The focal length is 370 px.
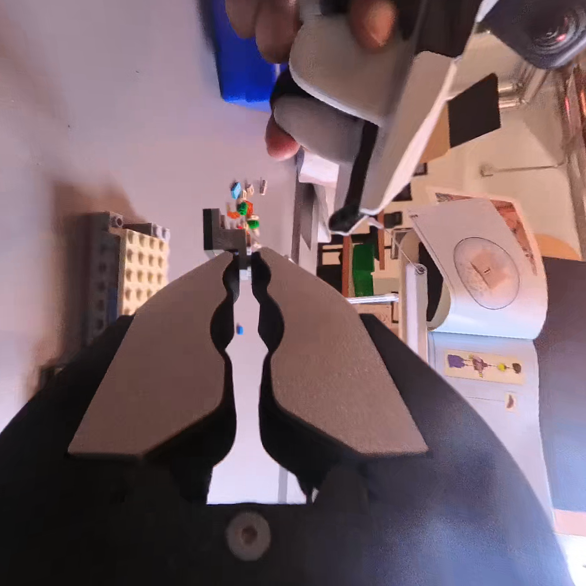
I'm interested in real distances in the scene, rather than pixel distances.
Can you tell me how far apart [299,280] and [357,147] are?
0.331 ft

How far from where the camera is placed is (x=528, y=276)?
0.446m

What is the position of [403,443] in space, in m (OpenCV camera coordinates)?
(0.019, 0.026, 0.069)

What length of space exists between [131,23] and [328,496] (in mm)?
225

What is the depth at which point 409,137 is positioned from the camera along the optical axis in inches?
5.46

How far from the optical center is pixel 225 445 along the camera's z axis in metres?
0.076

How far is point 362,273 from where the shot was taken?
1.975 m

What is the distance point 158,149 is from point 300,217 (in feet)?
1.268

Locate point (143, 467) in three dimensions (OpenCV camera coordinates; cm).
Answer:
(-2.6, 2.9, 6.0)

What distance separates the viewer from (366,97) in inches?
5.50

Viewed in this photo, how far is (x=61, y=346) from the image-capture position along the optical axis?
0.138m

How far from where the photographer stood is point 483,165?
4791 mm

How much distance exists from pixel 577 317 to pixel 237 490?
446 mm

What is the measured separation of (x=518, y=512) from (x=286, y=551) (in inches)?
1.45

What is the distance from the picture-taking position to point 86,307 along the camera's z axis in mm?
150

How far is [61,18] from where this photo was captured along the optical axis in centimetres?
13.3

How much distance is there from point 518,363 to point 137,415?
1.571 feet

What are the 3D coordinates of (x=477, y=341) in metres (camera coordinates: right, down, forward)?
(0.204, 0.053, 0.448)
